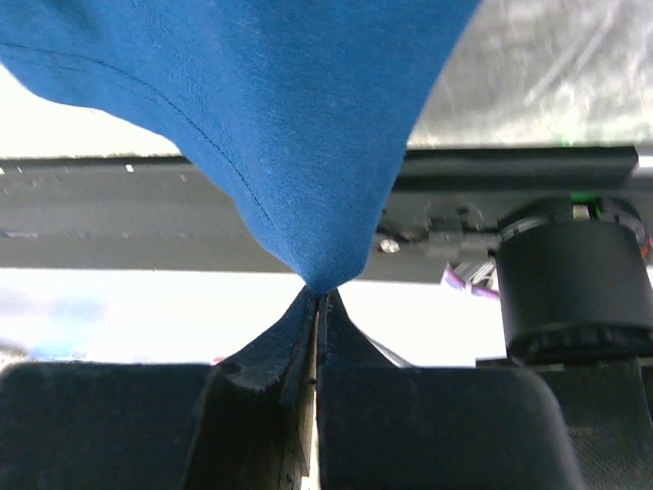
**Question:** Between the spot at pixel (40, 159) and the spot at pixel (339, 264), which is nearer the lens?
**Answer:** The spot at pixel (339, 264).

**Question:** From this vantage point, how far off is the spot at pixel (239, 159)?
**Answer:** 15.4 centimeters.

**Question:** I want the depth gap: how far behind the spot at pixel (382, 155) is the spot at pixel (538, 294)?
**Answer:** 3.8 centimeters.

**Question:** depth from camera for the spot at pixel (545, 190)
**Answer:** 18.1 centimeters.

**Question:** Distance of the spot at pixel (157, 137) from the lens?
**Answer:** 18.3 centimeters.

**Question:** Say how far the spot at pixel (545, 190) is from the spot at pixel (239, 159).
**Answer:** 13.6 centimeters.

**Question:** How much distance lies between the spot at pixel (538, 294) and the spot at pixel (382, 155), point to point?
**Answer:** 9.6 centimeters.

